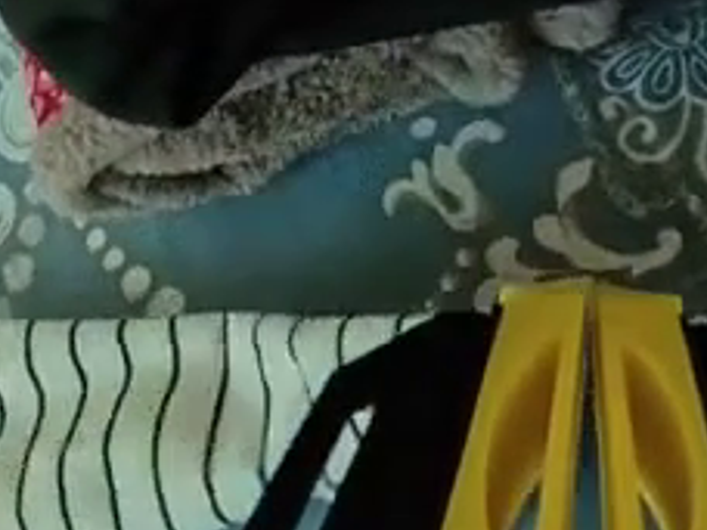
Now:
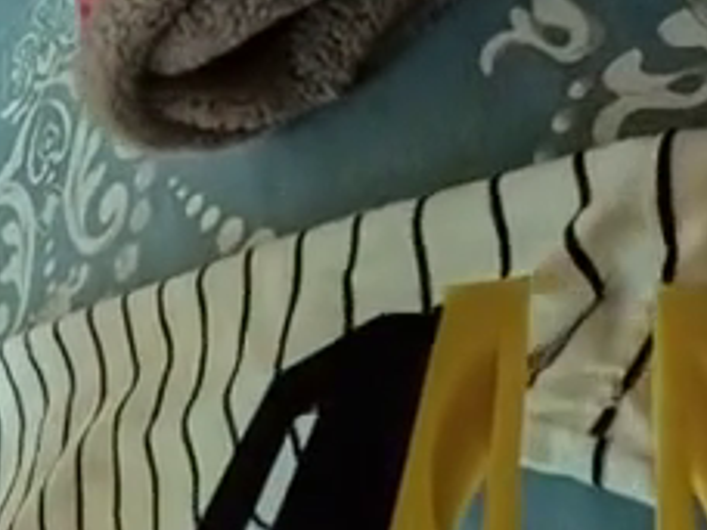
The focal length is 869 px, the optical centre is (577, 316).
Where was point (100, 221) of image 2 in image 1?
out of view
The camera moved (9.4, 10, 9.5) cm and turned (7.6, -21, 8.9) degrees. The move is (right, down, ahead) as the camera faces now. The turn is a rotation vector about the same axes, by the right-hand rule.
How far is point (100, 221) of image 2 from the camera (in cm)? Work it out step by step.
Same point in image 1: out of view, so can't triangulate
Depth by eye ≈ 43.2 cm
